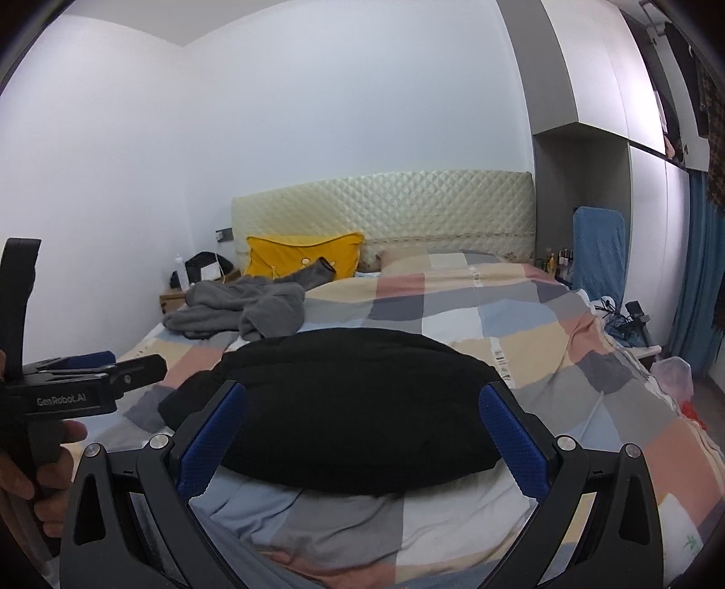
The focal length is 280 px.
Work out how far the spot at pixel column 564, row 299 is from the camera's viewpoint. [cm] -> 80.1
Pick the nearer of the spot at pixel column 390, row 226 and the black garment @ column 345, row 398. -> black garment @ column 345, row 398
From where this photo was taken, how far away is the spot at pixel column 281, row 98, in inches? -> 52.6
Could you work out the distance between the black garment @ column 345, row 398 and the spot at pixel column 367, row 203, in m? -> 1.237
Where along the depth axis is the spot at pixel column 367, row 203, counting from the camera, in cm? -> 141.1
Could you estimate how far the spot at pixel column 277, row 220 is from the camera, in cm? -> 150.1
